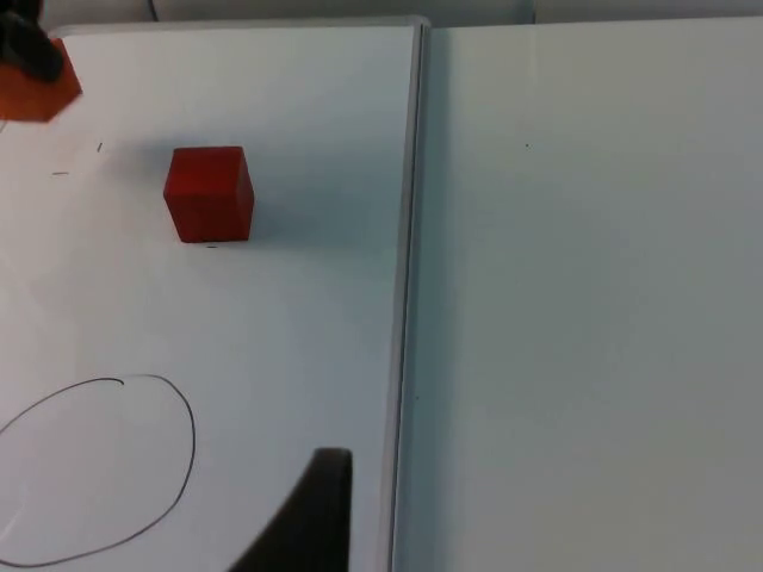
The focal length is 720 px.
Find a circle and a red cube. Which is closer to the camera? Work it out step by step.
Circle: at (97, 471), depth ≈ 42.7 cm
Red cube: at (209, 194), depth ≈ 50.3 cm
Depths: 42.7 < 50.3
Closer: circle
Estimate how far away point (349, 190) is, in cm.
57.3
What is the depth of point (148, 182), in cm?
59.5
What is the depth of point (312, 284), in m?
0.511
